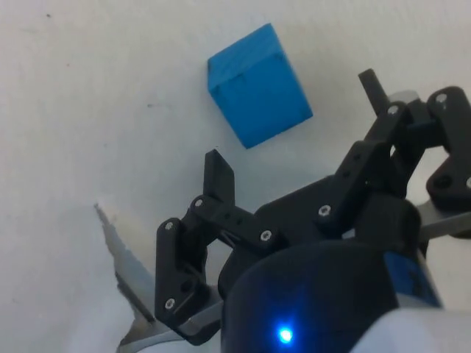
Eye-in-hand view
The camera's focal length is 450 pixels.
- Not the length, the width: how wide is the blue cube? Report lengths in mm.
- My estimate is 49 millimeters.
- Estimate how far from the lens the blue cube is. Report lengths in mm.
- It's 265 millimeters away.
